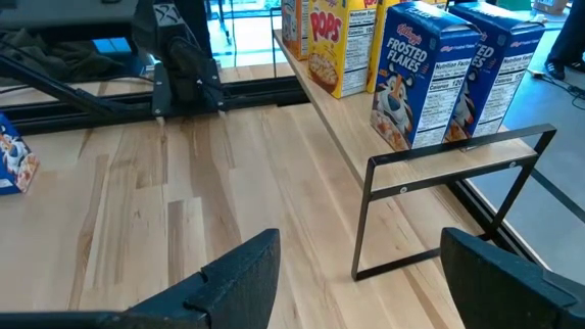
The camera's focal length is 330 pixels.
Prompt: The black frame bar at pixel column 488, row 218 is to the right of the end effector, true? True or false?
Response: True

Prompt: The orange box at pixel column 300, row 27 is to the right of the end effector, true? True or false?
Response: False

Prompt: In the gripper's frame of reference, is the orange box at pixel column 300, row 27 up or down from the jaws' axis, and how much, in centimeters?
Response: 9.8 centimeters up

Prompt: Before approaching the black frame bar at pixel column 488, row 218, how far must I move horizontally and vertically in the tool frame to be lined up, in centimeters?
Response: 20.2 centimeters to the right, 14.8 centimeters down

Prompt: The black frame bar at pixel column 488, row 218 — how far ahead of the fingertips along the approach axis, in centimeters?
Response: 31.6 centimeters

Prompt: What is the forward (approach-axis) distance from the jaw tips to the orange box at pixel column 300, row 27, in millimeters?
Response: 392 millimeters

